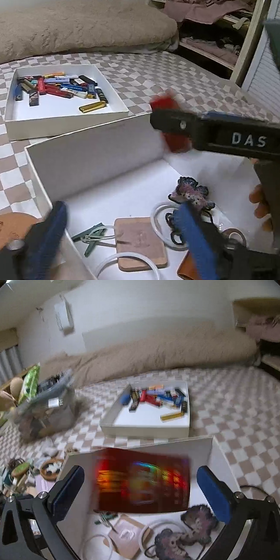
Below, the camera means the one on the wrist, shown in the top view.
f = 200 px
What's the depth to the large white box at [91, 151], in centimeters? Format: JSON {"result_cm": 26.8}
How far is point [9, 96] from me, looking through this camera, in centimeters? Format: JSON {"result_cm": 39.8}
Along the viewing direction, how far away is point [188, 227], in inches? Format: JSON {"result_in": 4.0}
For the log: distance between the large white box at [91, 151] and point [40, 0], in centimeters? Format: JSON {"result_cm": 107.5}
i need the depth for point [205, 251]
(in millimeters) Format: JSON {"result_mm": 77}
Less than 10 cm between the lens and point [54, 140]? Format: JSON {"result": false}
